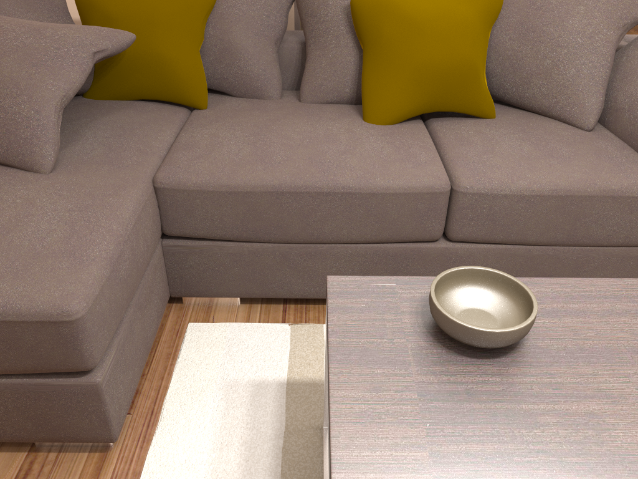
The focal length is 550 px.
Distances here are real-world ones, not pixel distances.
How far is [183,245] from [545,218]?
1250mm

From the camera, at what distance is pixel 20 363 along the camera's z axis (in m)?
1.36

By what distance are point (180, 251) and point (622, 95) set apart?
171 cm

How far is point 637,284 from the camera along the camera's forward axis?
1334 mm

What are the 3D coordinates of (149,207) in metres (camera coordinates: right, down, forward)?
(-0.54, -0.10, 1.77)

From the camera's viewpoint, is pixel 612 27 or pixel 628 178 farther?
pixel 612 27

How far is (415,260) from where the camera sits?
1978 mm

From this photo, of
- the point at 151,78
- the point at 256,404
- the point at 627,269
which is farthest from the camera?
the point at 151,78

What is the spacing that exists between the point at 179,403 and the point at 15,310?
612mm

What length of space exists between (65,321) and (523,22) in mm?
1975

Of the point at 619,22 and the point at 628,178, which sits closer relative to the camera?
the point at 628,178

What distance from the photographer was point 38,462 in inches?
60.5

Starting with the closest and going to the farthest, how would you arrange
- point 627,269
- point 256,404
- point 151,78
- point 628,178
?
point 256,404, point 628,178, point 627,269, point 151,78

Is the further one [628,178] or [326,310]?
[628,178]

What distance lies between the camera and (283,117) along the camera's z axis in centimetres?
220

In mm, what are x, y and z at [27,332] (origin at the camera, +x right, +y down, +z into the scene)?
(-688, 220, 1303)

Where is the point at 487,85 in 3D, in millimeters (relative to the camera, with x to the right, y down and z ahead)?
(722, -661, 2368)

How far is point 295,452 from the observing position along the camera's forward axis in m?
1.56

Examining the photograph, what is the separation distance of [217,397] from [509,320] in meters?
0.96

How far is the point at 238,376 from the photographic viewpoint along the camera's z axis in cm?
181

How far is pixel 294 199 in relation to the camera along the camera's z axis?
1.83 meters

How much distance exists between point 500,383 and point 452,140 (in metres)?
1.23

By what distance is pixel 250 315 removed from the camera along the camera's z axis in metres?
2.07
